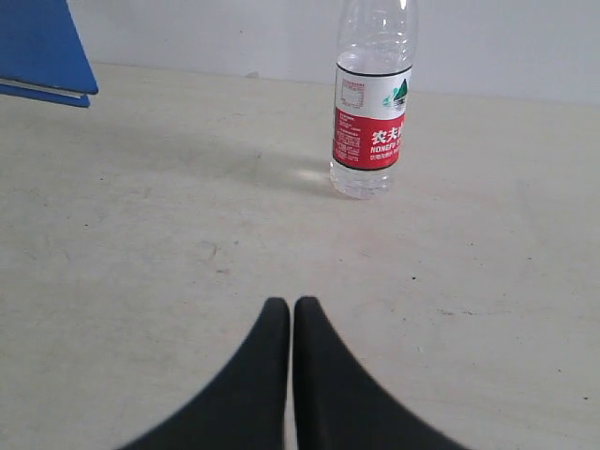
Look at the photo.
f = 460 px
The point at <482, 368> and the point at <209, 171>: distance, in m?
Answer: 0.313 metres
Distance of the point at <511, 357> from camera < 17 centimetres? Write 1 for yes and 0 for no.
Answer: 0
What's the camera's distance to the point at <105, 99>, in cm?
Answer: 62.3 centimetres
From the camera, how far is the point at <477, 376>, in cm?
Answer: 29.2 centimetres
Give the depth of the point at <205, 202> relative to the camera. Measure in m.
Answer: 0.436 metres
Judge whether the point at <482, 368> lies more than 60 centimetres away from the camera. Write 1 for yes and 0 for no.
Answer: 0
